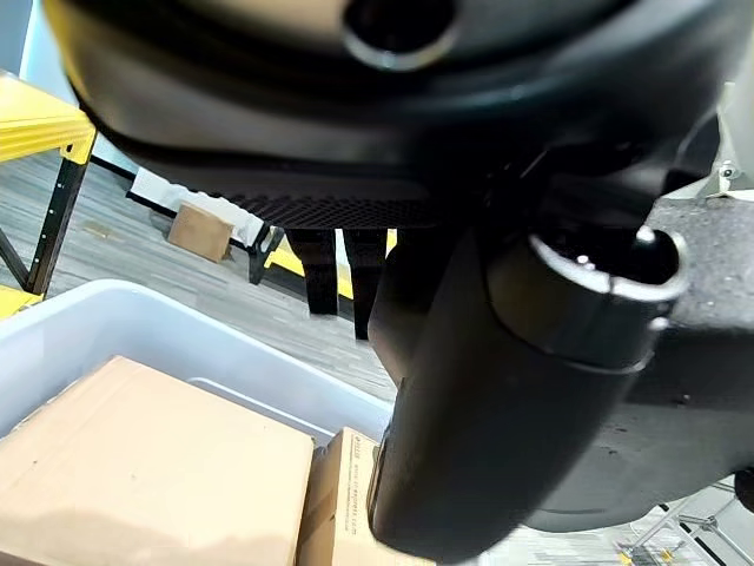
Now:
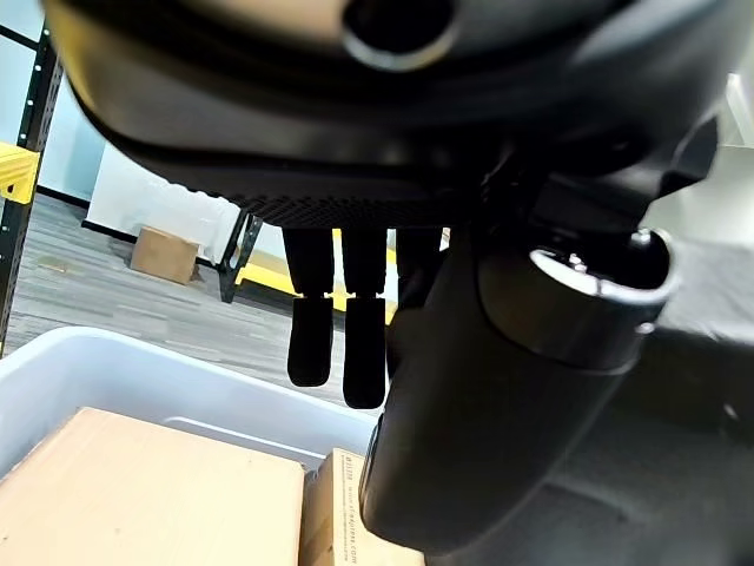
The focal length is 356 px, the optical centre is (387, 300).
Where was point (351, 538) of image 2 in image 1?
[353, 511]
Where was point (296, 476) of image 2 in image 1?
[306, 449]
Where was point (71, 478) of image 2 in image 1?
[99, 418]
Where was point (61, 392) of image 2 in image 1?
[98, 339]
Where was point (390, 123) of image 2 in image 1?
on the gripper
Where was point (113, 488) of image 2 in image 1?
[137, 433]
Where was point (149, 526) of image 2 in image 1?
[166, 472]
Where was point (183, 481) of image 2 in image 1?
[201, 436]
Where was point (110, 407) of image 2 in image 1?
[140, 360]
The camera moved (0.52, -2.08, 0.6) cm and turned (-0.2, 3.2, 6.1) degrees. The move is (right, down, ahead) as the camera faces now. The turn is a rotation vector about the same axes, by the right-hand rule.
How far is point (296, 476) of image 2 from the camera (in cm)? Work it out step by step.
Match in image 1: (306, 449)
Lens distortion: small
With the camera's turn undone = (306, 449) rotated by (0.2, -3.2, -6.1) degrees = (302, 458)
Disparity in y = 458 − 476 = -18 px
Pixels from centre = 458 − 300 = 158 px
Depth = (focal length × move down − pixels from centre × move ahead) / disparity = (356 × (-2.08) − 158 × 0.6) / (-18) = (-740.48 − 94.8) / (-18) = -835.28 / (-18) = 46.4 cm
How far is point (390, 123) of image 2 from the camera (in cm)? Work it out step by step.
Match in image 1: it moves with the camera, so can't triangulate
Estimated depth ≈ 5.9 cm
